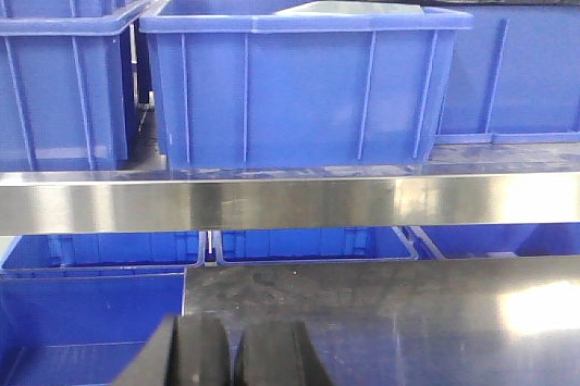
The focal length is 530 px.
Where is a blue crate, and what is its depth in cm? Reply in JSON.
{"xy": [259, 87], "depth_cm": 58.8}
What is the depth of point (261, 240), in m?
1.24
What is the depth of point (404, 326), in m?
0.51
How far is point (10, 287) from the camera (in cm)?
108.1
